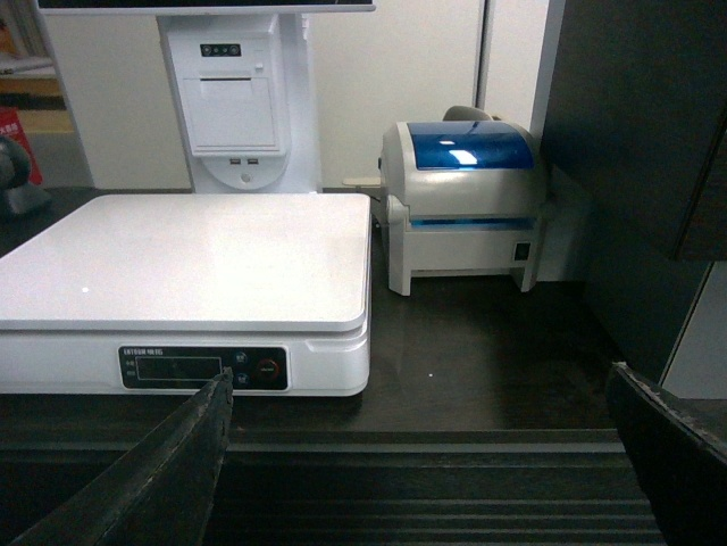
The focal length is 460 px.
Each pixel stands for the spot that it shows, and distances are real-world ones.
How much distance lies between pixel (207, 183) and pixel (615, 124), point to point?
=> Roughly 52.8 cm.
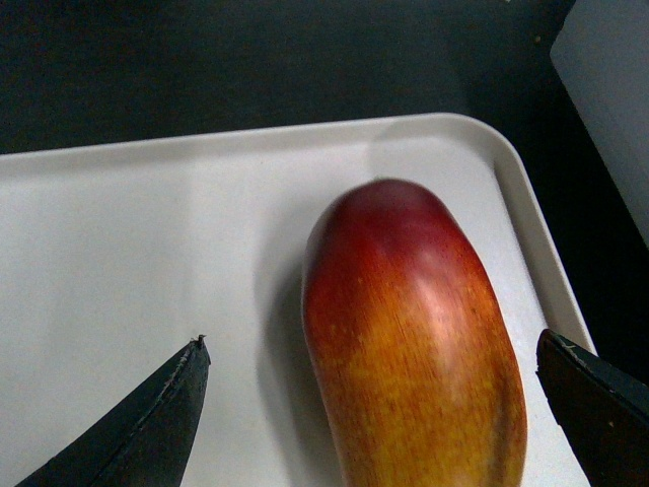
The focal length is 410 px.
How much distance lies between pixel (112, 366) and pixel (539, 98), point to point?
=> Roughly 23.9 cm.
